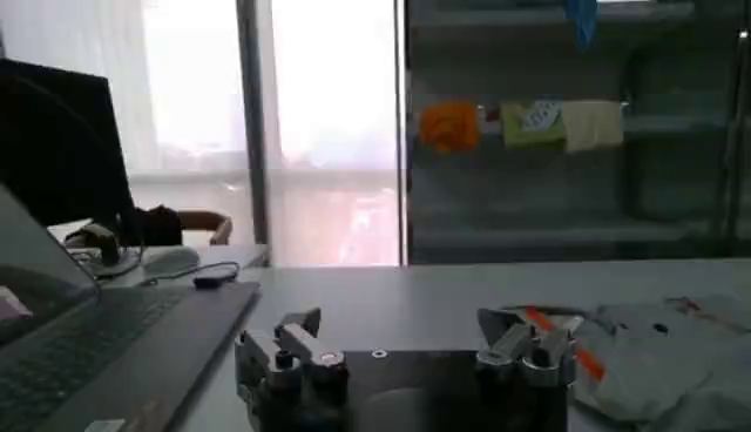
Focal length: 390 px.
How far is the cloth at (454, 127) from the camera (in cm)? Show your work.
Physical size ≈ 18.1 cm
Endpoints: (420, 127), (478, 127)
Size in pixels = 478 − 420 = 58 px
Depth = focal length × physical size ÷ size in pixels = 390 × 18.1 ÷ 58 = 121.7 cm
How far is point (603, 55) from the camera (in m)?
1.547
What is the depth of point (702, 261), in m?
0.724
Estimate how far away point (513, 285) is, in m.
0.625
